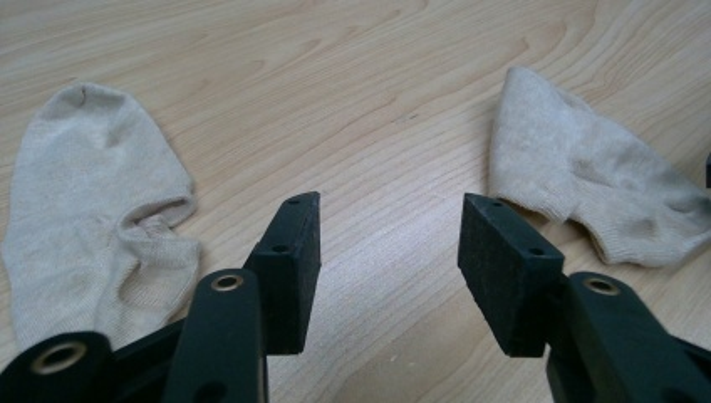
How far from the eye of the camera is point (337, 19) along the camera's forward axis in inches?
12.16

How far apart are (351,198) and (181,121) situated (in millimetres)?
123

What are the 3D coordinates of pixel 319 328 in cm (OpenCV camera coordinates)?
(-1.5, 5.1, 14.7)

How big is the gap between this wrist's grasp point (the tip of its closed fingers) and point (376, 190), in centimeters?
7.9

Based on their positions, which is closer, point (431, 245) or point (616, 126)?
point (431, 245)

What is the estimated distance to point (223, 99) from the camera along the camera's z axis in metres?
0.240

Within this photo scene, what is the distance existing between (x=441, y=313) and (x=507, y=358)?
2.9 centimetres

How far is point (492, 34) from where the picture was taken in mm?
293

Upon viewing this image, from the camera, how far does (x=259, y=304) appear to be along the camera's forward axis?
0.063 metres

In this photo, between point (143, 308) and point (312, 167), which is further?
point (312, 167)

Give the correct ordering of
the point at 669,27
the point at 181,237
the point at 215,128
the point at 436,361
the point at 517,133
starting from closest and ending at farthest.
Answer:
the point at 436,361 < the point at 181,237 < the point at 517,133 < the point at 215,128 < the point at 669,27

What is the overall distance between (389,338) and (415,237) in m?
0.050

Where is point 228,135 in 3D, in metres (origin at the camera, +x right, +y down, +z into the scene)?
(-0.076, -0.040, 0.218)

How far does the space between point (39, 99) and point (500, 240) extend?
29.9cm

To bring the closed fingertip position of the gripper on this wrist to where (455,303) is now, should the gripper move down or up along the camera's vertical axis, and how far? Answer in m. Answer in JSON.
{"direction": "down", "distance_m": 0.035}

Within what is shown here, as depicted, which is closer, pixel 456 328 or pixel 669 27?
pixel 456 328

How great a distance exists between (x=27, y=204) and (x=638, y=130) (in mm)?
342

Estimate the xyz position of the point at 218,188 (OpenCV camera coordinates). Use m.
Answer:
(-0.073, -0.007, 0.192)

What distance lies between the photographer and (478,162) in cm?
20.5

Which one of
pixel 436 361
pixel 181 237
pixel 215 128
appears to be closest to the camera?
pixel 436 361

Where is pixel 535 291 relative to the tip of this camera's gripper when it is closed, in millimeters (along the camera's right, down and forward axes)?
(27, 11, -40)

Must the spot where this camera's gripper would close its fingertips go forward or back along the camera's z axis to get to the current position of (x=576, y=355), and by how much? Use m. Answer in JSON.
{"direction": "back", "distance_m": 0.048}

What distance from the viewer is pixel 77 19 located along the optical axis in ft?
1.010

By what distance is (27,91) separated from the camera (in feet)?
0.804

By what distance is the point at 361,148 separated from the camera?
0.211 m

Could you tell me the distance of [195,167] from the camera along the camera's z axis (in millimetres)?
202

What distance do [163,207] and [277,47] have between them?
0.164 meters
